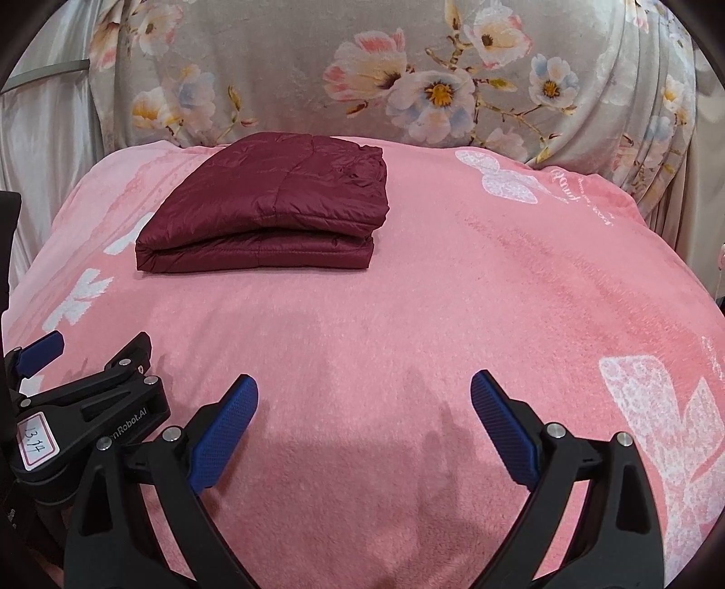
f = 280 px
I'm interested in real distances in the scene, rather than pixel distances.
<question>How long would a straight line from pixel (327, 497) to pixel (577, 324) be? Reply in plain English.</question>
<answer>It's about 22.8 centimeters.</answer>
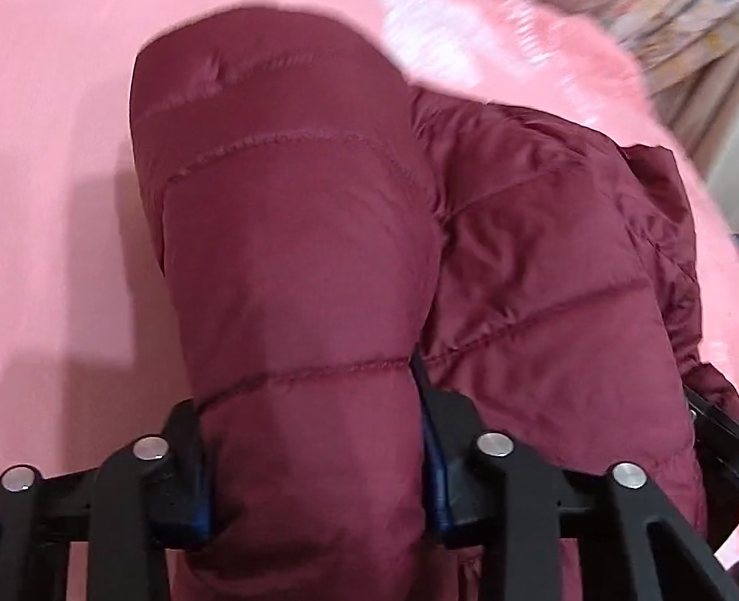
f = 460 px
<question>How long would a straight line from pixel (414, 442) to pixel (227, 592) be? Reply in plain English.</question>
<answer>It's about 4.9 centimeters.</answer>
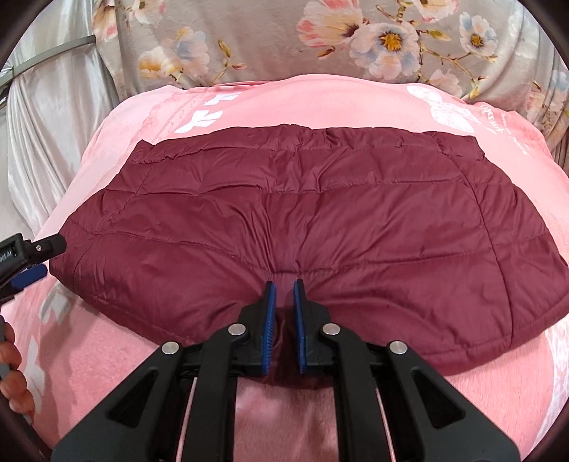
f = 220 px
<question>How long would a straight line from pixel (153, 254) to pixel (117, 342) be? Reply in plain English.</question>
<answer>It's about 8.6 centimeters.</answer>
